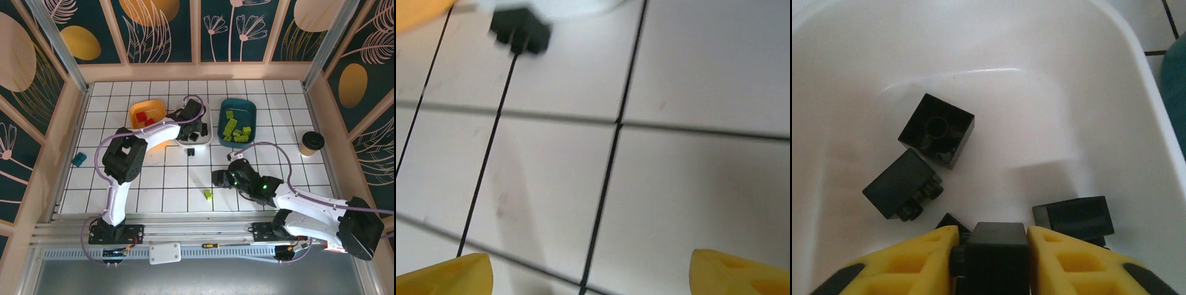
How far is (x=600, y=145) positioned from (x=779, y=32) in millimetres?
116

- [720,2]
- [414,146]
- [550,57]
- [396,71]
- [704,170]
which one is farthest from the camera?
[396,71]

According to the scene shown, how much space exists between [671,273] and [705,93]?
0.101 metres

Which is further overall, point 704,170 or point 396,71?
point 396,71

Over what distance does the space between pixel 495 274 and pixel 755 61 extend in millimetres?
205

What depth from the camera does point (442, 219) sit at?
22.4cm

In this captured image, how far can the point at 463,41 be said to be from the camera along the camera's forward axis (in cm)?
27.0

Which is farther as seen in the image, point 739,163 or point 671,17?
point 671,17

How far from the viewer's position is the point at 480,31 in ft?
0.870

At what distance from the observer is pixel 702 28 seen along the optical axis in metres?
0.184

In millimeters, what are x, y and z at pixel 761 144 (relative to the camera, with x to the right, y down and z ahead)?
(86, -1, 154)

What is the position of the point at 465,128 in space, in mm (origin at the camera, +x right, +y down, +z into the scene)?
(-105, -16, 241)

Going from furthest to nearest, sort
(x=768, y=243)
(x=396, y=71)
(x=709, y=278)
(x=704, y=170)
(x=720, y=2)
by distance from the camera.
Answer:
(x=396, y=71) → (x=720, y=2) → (x=704, y=170) → (x=768, y=243) → (x=709, y=278)

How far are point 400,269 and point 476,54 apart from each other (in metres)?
0.190

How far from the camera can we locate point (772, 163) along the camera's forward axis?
150 millimetres

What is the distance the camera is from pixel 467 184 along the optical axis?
0.735ft

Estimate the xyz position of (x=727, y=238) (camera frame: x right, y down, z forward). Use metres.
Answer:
(0.067, 0.045, 0.148)

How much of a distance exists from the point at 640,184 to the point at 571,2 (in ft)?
0.413

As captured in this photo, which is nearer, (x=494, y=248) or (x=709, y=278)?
(x=709, y=278)

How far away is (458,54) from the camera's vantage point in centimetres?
26.9

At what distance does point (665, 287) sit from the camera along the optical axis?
0.502 ft

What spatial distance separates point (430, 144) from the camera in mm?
252

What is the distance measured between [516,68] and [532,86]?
24mm
